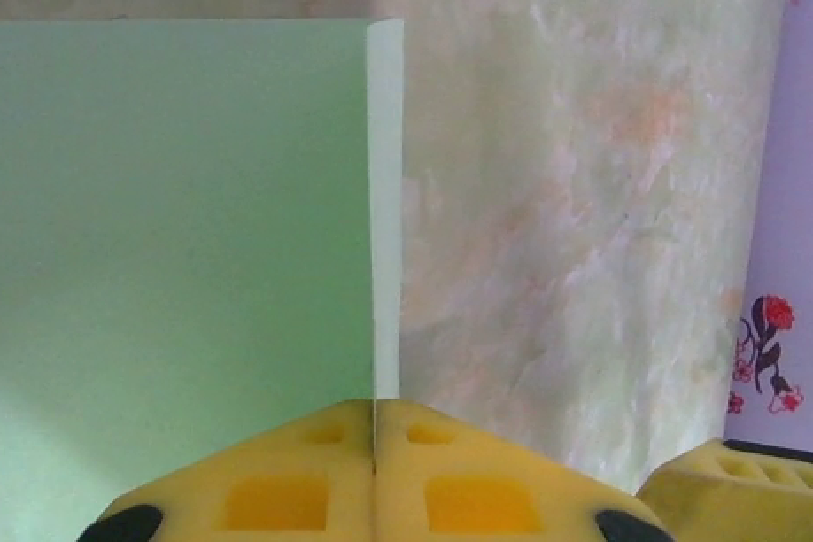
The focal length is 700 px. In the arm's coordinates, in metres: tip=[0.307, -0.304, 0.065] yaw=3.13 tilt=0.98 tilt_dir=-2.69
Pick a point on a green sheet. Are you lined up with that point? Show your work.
Green sheet: pixel (167, 193)
Where the gripper would land, going straight down: (160, 320)
Error right in the image: about 0.003 m
Error up in the image: about 0.022 m
Image right, in the arm's axes = (cos(yaw), sin(yaw)) = (cos(3.13), sin(3.13)) = (-1.000, 0.012)
Image up, in the arm's axes = (-sin(yaw), cos(yaw)) = (-0.012, -1.000)
Move = error right * image right + error up * image up = 0.003 * (-1.000, 0.012) + 0.022 * (-0.012, -1.000) = (-0.003, -0.022) m
Target = tip + move = (0.307, -0.304) + (-0.003, -0.022) = (0.304, -0.326) m
Length of the move = sqrt((-0.003)^2 + (-0.022)^2) = 0.022 m
Lined up (within 0.02 m)? 0.022 >= 0.02, so no
